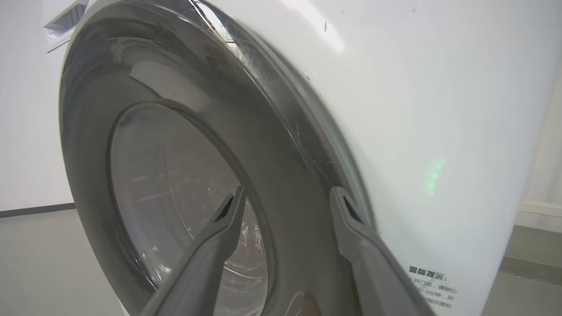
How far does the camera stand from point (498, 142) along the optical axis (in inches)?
4.23

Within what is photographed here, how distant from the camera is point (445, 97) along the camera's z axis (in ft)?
0.38

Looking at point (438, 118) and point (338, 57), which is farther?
point (338, 57)

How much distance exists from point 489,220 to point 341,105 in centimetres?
11.2

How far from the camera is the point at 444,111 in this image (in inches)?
4.58

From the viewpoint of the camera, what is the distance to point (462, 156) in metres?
0.12

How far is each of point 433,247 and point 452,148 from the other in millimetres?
68

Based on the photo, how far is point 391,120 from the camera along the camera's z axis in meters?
0.13

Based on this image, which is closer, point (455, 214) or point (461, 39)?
point (461, 39)

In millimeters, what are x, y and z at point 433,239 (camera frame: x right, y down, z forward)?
(103, 42, 140)

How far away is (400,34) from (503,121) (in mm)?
70

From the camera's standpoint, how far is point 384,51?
12.3cm

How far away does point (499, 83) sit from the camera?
0.10 meters

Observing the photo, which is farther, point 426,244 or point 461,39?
point 426,244

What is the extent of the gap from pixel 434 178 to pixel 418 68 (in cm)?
6.5

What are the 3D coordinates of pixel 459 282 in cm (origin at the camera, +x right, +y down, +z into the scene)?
(12.0, 7.0, 13.7)

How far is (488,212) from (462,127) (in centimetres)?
5.1

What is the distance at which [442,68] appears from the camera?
0.364 ft

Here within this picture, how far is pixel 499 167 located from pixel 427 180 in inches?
1.36

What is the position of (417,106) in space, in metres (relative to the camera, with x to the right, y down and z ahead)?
(0.080, -0.041, 0.123)

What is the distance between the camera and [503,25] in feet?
0.30
